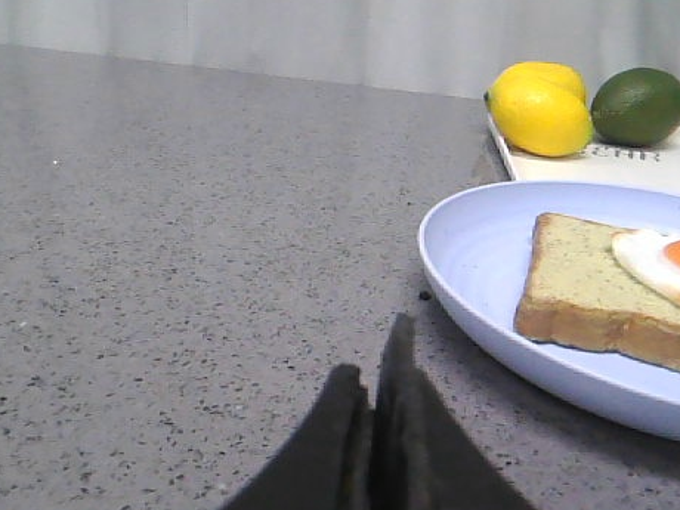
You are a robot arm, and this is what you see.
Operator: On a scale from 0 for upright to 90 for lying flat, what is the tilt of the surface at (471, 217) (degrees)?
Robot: 37 degrees.
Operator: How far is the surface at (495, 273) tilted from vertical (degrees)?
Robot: 85 degrees.
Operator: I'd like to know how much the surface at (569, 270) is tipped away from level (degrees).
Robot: 1 degree.
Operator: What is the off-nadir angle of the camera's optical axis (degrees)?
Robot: 65 degrees.
